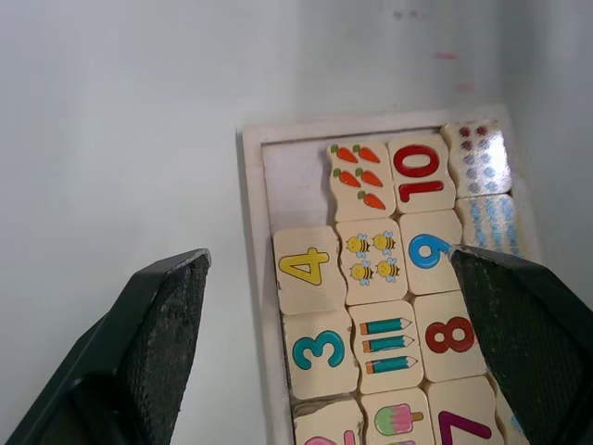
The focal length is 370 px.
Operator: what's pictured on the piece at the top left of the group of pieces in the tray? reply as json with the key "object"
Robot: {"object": "carrots"}
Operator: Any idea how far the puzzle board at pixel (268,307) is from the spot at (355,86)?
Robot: 4.4 inches
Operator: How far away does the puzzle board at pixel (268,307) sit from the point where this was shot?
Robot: 6.1 inches
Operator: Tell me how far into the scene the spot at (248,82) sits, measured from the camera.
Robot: 6.8 inches
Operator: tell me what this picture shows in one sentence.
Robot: a gripper's two dark fingers are over a pale surface with a tray of counting puzzle pieces on it, showing colourful numbers and little pictures.
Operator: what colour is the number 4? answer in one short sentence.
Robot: the number 4 is yellow.
